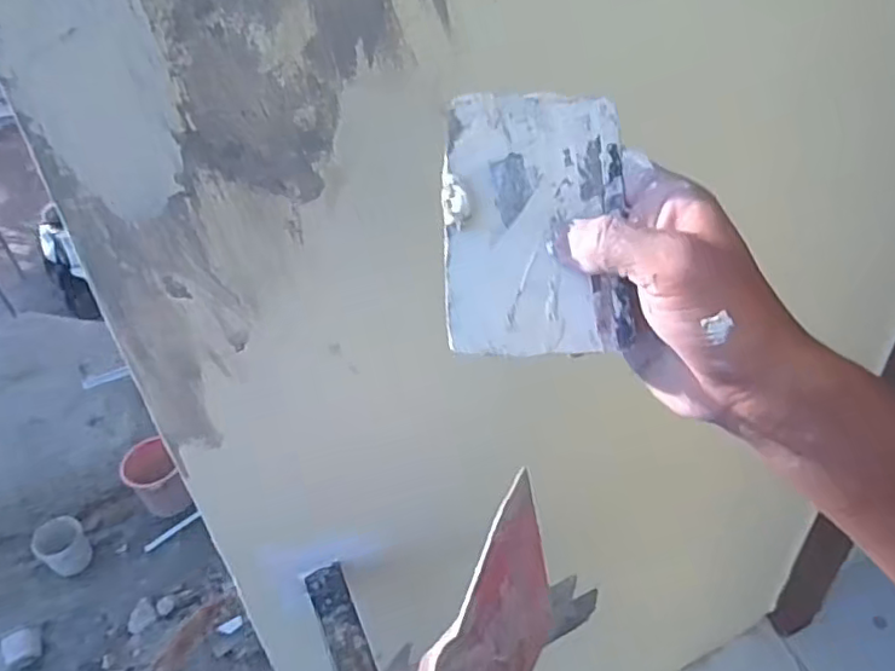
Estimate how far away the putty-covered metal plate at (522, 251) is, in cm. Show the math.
Edges: (537, 94), (537, 358)
Real size: about 11.7 cm
Apparent size = 358 - 94 = 264 px
Focal length: about 700 px
Distance = focal length * real size / apparent size = 700 * 11.7 / 264 = 31.0 cm
